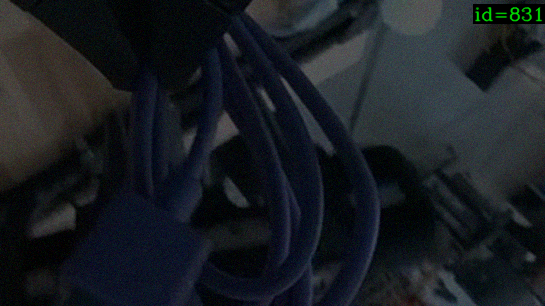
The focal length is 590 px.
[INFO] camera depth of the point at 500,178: 224.8 in
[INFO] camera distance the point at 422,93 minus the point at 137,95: 170.2 in
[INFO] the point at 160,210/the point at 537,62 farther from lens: The point at 537,62
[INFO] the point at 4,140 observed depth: 21.9 in
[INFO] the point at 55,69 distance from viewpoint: 20.8 in
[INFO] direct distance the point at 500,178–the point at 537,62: 56.9 in
